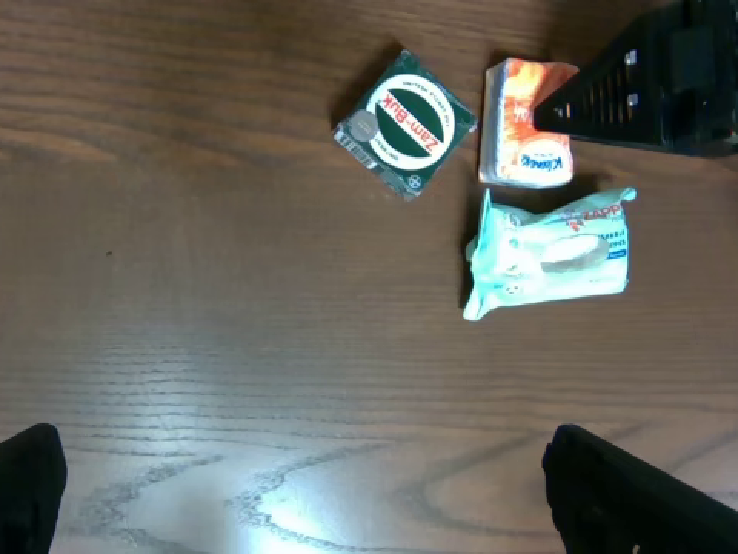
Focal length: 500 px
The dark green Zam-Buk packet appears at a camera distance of 29.7 cm.
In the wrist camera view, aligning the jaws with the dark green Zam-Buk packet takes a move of 6.0 cm to the right and 1.9 cm up.
